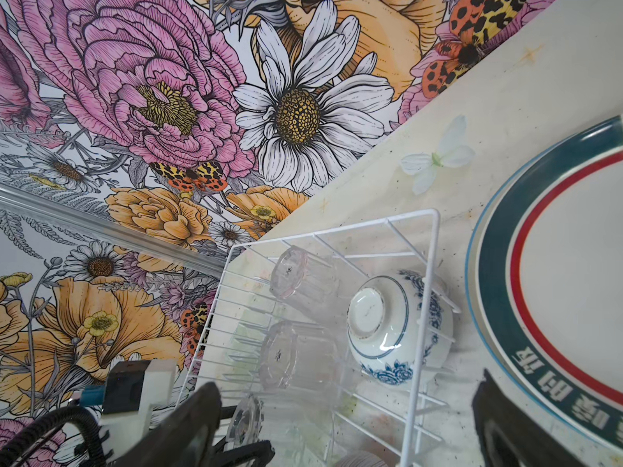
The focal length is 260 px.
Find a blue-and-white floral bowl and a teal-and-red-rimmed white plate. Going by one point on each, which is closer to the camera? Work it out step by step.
Blue-and-white floral bowl: at (385, 304), depth ≈ 23.6 cm
Teal-and-red-rimmed white plate: at (595, 265), depth ≈ 18.0 cm
Depths: 18.0 < 23.6
Answer: teal-and-red-rimmed white plate
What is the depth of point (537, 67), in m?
0.298
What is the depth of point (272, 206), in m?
0.669
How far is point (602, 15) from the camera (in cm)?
26.5
